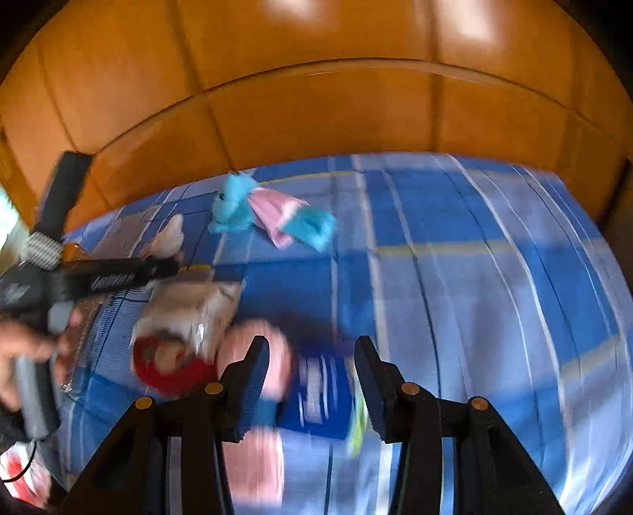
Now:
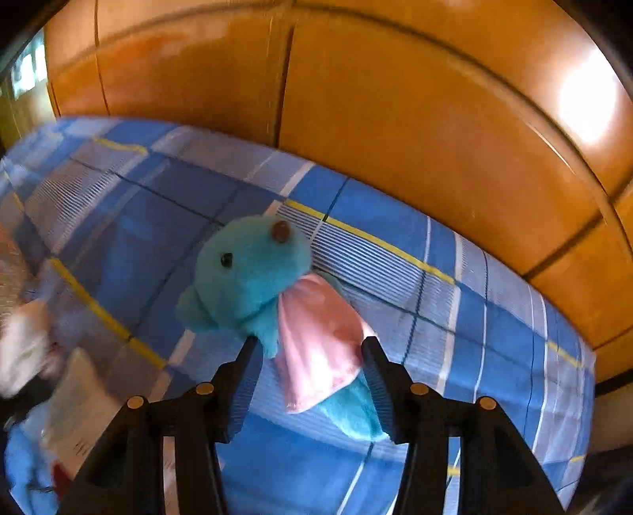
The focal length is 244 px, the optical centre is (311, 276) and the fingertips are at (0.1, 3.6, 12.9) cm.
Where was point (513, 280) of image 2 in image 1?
[414, 156]
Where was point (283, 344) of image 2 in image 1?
[258, 216]
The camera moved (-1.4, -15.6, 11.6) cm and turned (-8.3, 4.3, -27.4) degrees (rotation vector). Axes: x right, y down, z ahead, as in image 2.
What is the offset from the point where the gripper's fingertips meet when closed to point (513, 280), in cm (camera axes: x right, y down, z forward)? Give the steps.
Match in image 1: (414, 156)
Lens distortion: too large to triangulate
Estimated depth ≈ 21.4 cm
Right of the camera ≈ 23.9 cm
Down from the camera ≈ 0.4 cm
From the fingertips = (right, down, depth) - fingertips = (23.9, 0.4, 21.4) - (0.1, 3.6, 12.9) = (23.8, -3.2, 8.5) cm
Between the fingers? no
